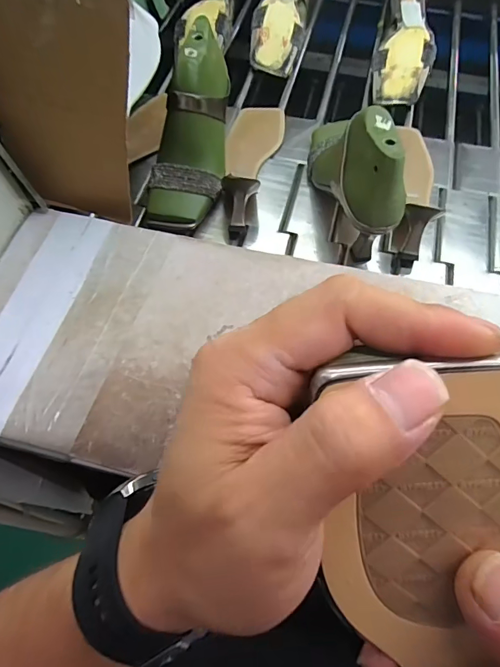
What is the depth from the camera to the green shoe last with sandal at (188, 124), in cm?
50.9
